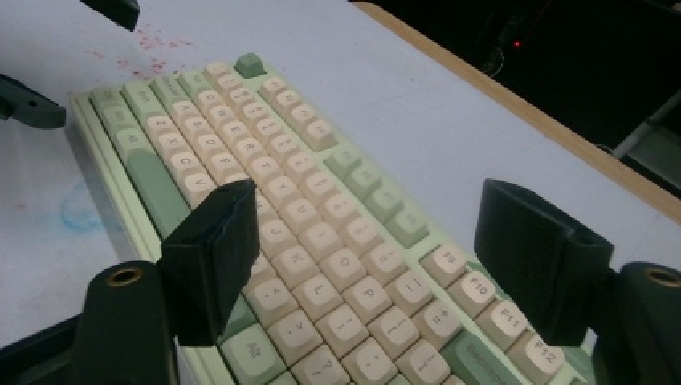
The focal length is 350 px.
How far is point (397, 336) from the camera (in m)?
0.151
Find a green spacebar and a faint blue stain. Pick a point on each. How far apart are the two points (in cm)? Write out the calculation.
Green spacebar: pixel (166, 206), depth ≈ 17.5 cm
Faint blue stain: pixel (81, 220), depth ≈ 18.9 cm
Gap across the image ≈ 5.5 cm
Depth gap = 18.9 - 17.5 = 1.4 cm
Distance = sqrt(gap across the image^2 + depth gap^2) = sqrt(5.5^2 + 1.4^2) = 5.7 cm
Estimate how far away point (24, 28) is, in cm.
29.8
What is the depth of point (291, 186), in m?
0.197
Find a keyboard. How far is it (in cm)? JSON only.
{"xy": [370, 307], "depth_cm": 15.8}
